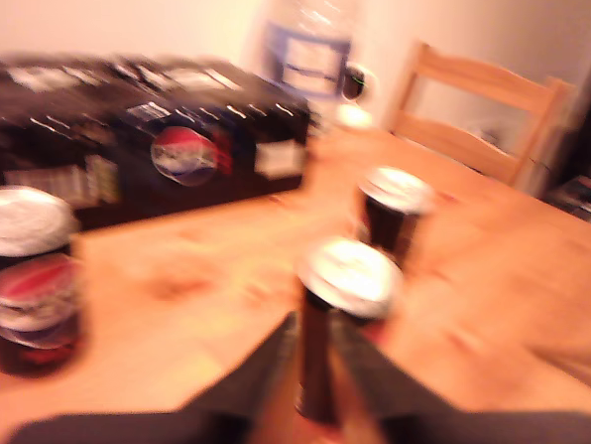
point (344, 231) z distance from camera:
53.5 cm.
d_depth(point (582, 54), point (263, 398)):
152.5 cm.
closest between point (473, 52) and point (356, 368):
Point (356, 368).
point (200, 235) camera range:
47.8 cm.
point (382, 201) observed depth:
38.7 cm.
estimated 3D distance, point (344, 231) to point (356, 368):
44.3 cm.
